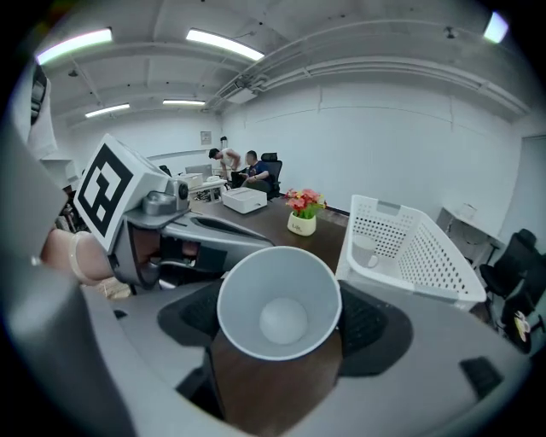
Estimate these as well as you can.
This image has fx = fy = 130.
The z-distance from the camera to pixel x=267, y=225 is 0.6 m.
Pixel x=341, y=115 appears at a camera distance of 1.9 m.
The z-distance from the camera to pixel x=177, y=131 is 3.4 m.
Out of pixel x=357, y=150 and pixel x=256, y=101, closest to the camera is pixel x=357, y=150.
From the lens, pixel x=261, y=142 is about 3.4 m away.
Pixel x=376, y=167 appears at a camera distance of 1.9 m.
